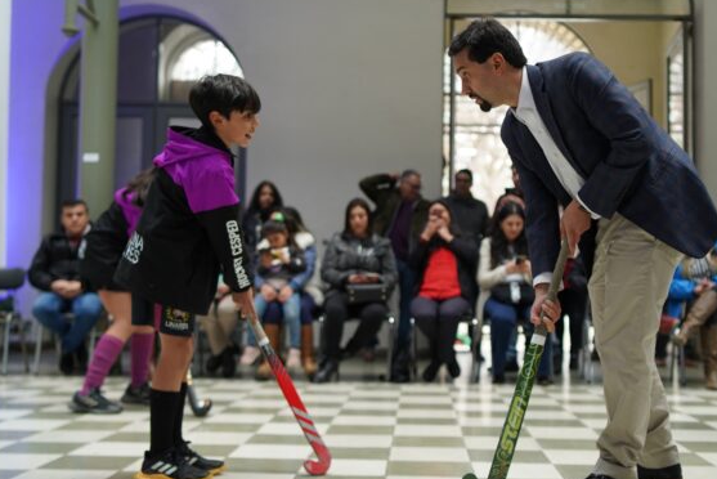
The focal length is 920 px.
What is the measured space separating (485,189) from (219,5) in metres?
3.16

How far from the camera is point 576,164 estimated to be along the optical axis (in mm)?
2461

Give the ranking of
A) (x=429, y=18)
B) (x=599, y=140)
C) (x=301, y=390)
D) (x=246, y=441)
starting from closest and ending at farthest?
(x=599, y=140) < (x=246, y=441) < (x=301, y=390) < (x=429, y=18)

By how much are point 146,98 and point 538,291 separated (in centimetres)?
659

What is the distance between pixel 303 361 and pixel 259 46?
3004 millimetres

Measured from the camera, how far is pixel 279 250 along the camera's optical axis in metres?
6.63

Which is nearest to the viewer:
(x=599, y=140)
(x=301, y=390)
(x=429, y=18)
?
(x=599, y=140)

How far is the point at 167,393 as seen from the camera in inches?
115

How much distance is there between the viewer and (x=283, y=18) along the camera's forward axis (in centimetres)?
807

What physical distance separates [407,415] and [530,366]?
2218 millimetres

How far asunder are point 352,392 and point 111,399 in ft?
4.78

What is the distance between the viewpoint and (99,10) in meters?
7.11

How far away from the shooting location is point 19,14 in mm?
8164

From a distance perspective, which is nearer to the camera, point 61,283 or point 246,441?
point 246,441

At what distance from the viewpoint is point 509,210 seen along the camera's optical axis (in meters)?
6.45

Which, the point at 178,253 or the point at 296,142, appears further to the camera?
the point at 296,142

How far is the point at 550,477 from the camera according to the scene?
2.97 metres

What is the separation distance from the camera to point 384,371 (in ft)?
23.4

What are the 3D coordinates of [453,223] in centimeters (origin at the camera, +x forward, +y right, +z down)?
(660, 69, -12)

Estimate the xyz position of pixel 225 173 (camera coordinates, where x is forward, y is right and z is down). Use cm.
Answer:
(278, -40, -20)

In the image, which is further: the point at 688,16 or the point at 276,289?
the point at 688,16

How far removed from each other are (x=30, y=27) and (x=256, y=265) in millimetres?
3310

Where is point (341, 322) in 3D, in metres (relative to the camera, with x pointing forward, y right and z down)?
(6.34, -0.11, 0.57)
